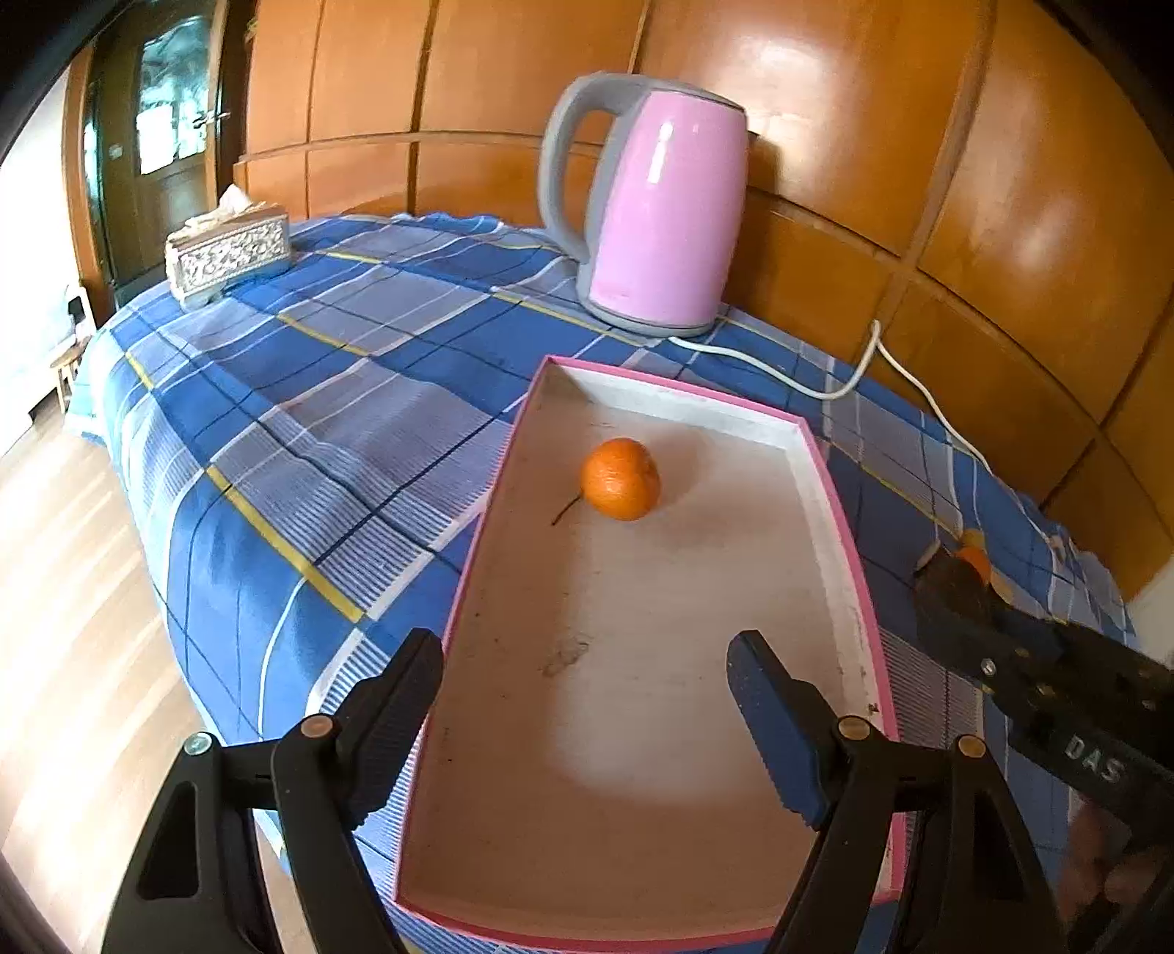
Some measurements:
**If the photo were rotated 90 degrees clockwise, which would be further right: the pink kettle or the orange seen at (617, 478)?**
the pink kettle

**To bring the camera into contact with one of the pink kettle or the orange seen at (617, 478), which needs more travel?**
the pink kettle

